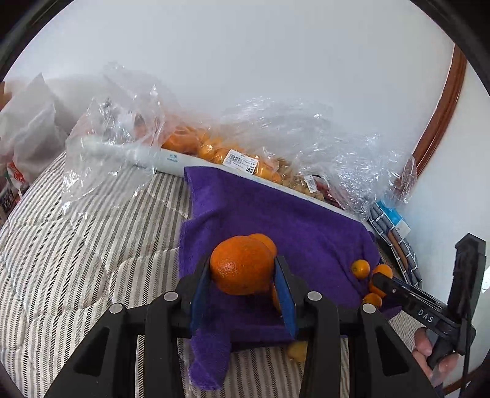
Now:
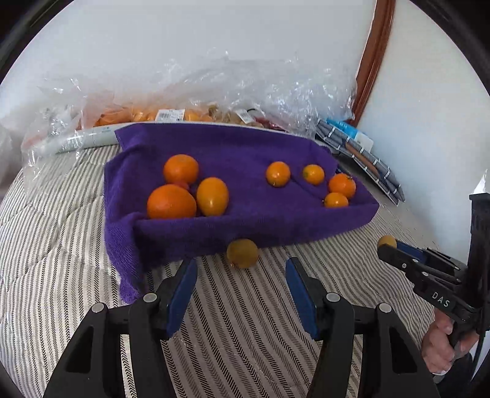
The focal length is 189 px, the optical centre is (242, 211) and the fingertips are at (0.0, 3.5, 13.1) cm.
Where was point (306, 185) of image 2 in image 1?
[352, 278]
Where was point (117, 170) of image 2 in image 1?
[196, 238]
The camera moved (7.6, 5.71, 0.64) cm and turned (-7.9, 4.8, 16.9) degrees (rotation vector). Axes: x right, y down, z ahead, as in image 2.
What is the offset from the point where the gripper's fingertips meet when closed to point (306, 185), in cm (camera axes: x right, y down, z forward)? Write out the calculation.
In image 1: (352, 278)
Lens distortion: too large to triangulate
Estimated depth ≈ 26.2 cm
Right of the camera ≈ 9.3 cm
Down from the camera ≈ -3.7 cm
From the fingertips = (right, down, depth) − fingertips = (9.3, -3.7, 26.2) − (0.0, 3.5, 13.1) = (9.3, -7.2, 13.1) cm
Between the fingers? no
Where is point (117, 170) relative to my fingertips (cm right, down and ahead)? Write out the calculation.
In image 1: (196, 238)
Lens distortion: too large to triangulate
Estimated depth ≈ 15.3 cm
Right of the camera ≈ -12.3 cm
Down from the camera ≈ -4.0 cm
From the fingertips = (right, down, depth) − fingertips = (-12.3, -4.0, 15.3) − (0.0, 3.5, 13.1) = (-12.3, -7.5, 2.2) cm
Between the fingers? no
